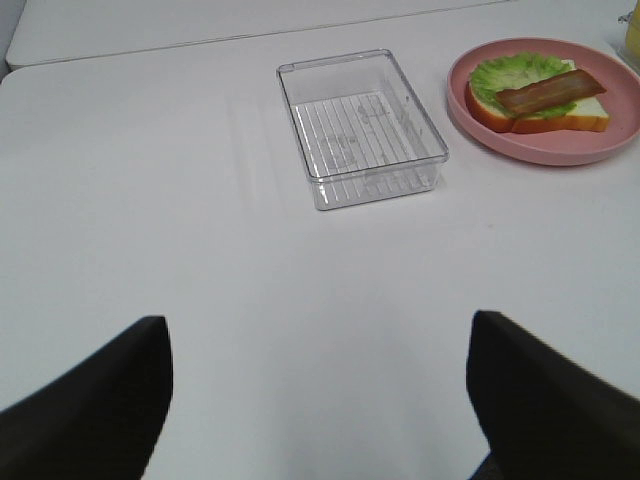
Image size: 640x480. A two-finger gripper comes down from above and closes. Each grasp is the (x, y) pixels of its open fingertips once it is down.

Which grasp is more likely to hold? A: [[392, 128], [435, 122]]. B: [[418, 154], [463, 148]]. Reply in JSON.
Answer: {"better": "A", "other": "off_balance"}

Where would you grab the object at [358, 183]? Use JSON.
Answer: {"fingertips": [[387, 119], [428, 111]]}

